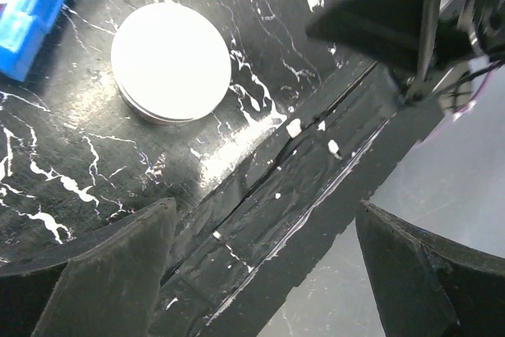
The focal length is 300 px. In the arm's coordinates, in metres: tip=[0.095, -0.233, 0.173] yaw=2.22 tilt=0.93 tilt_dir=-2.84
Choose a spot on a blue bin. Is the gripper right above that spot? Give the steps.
Blue bin: pixel (7, 50)
Spot straight below the gripper: (197, 186)
Offset right in the picture ≈ -0.129 m
Offset up in the picture ≈ 0.090 m
Picture right, in the arm's axes = (cos(yaw), sin(yaw)) = (cos(2.22), sin(2.22)) = (-0.605, 0.797)
Picture up, in the arm's axes = (-sin(yaw), cos(yaw)) = (-0.797, -0.605)
Move = offset right * picture right + offset up * picture up = -0.129 * (-0.605, 0.797) + 0.090 * (-0.797, -0.605) = (0.006, -0.157) m
Goal = tip + move = (0.095, -0.233) + (0.006, -0.157) = (0.101, -0.390) m
Length of the move = sqrt(0.006^2 + (-0.157)^2) = 0.157 m
Lined up (within 0.02 m)? 0.157 >= 0.02, so no
